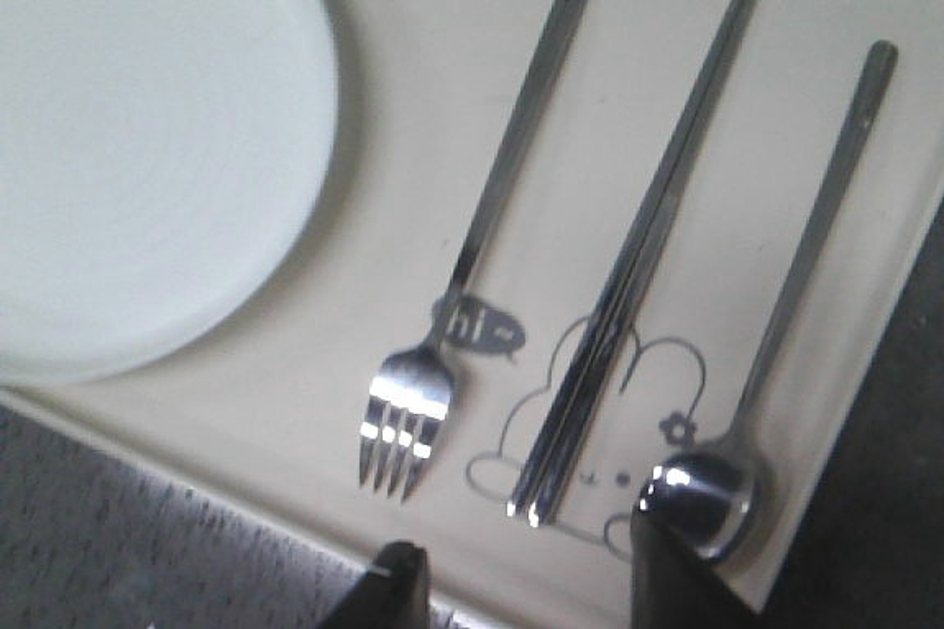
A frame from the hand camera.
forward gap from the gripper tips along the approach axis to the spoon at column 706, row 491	11 centimetres
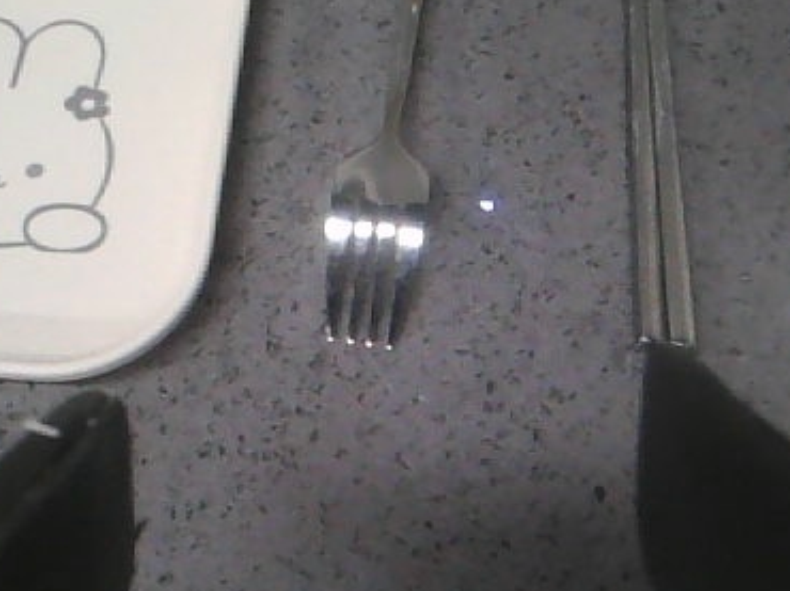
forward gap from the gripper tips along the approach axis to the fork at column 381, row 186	16 centimetres
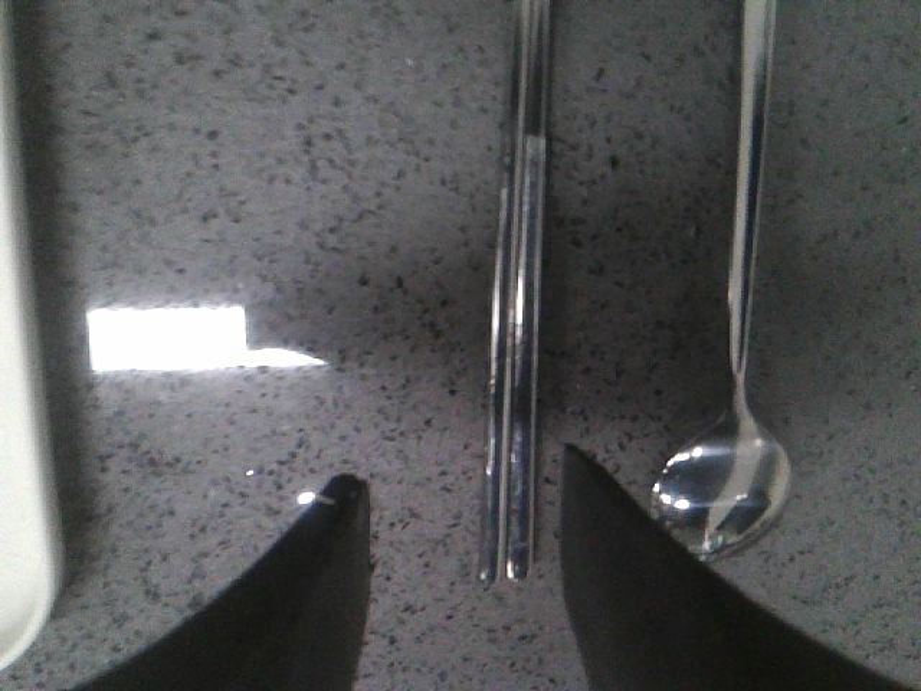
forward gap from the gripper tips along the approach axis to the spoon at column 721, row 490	6 centimetres
